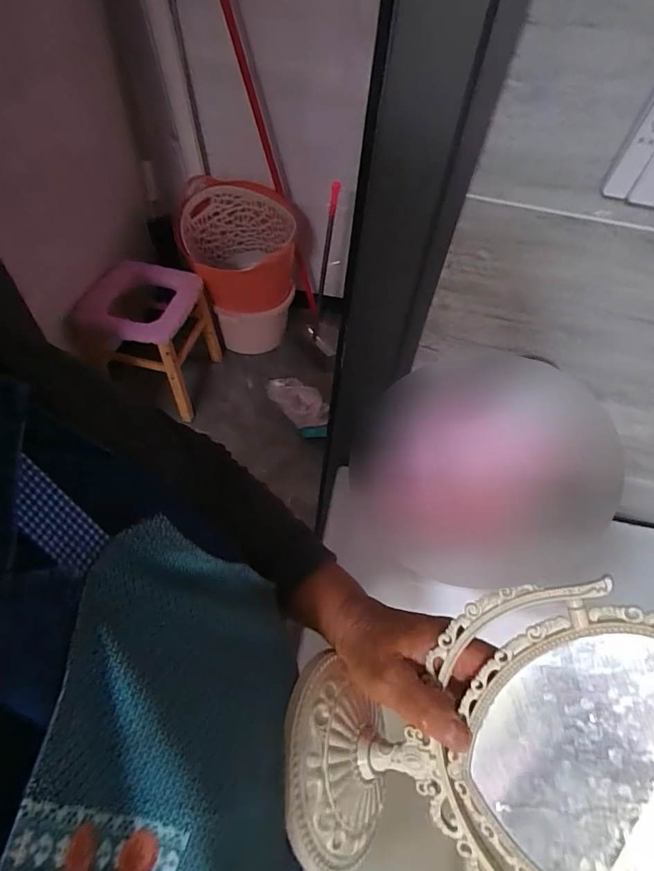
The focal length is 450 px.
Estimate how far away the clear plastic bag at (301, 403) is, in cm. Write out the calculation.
Opposite edges: (278, 378), (322, 425)
Actual size ≈ 26.5 cm
Apparent size = √((322 − 278)² + (425 − 378)²) = 64 px
Distance from the camera = focal length × actual size / apparent size = 450 × 26.5 / 64 = 186.3 cm
